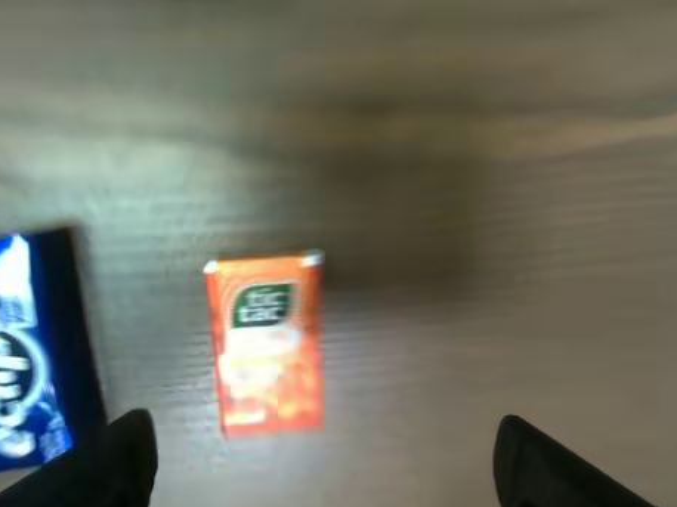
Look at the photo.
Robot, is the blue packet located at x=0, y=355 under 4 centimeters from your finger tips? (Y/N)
N
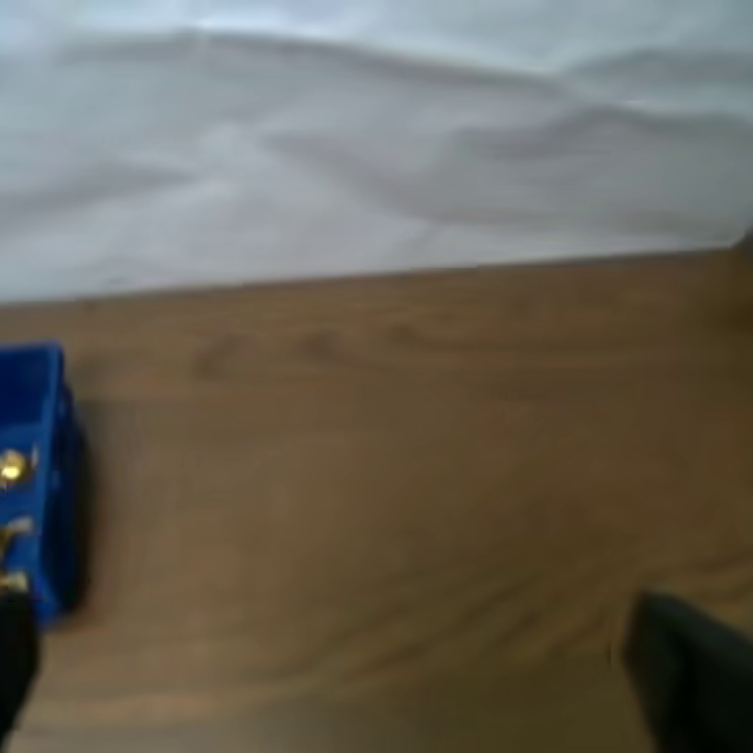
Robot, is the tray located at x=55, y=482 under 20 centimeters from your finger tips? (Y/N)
N
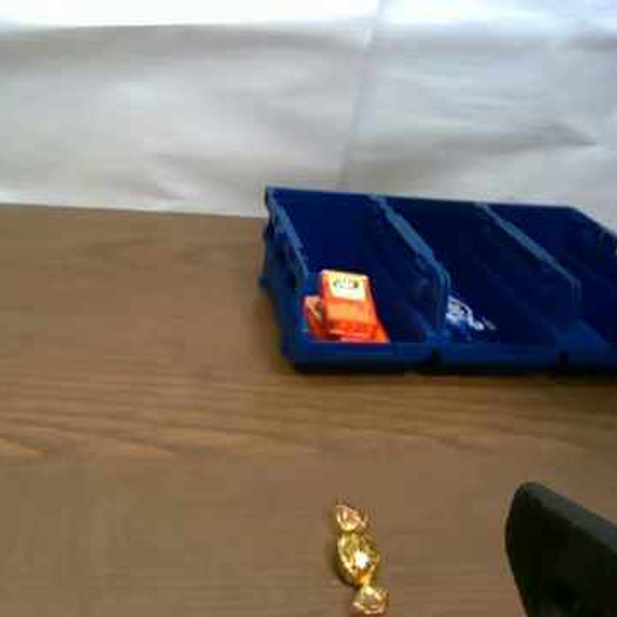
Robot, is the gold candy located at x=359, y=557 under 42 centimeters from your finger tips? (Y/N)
Y
